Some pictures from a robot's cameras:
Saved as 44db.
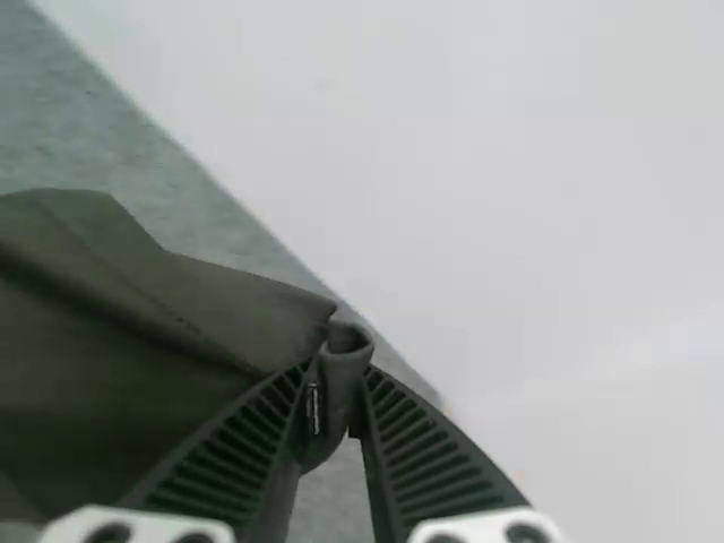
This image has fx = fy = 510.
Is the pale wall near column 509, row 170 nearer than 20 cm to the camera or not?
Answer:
No
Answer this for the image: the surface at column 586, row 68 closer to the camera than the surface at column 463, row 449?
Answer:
No
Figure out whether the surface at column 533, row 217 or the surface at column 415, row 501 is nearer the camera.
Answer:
surface at column 415, row 501
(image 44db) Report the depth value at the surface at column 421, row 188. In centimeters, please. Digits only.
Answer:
41.3
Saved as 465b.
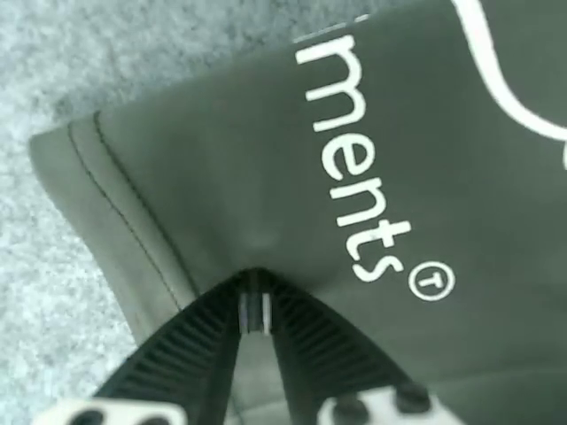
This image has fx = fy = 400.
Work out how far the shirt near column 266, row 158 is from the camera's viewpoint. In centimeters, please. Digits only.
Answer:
12.2
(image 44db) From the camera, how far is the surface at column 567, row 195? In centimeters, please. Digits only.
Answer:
40.3
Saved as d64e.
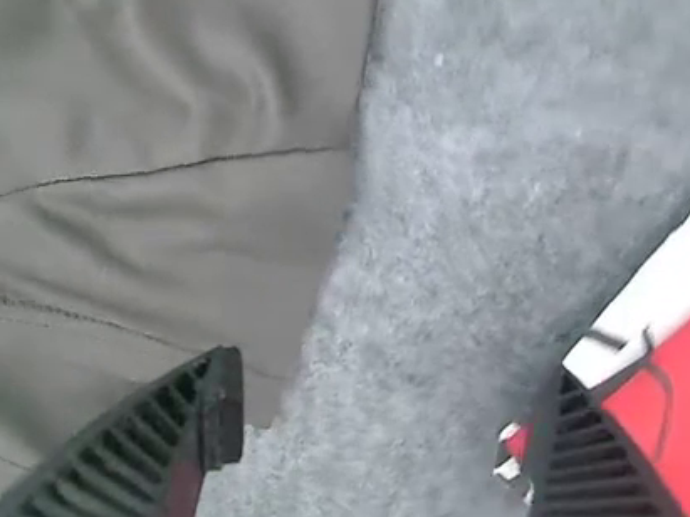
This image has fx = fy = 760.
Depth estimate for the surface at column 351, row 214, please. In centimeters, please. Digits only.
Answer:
25.3
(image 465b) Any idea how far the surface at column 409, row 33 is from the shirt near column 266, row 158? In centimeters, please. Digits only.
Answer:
5.3
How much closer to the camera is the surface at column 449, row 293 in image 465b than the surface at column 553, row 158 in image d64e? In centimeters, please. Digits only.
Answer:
12.5
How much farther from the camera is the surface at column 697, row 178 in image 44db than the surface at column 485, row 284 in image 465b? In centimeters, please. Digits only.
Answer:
23.4
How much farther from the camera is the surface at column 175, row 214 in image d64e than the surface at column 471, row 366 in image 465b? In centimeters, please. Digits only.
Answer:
10.5
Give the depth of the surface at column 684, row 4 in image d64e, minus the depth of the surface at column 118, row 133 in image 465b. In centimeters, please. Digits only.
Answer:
13.0
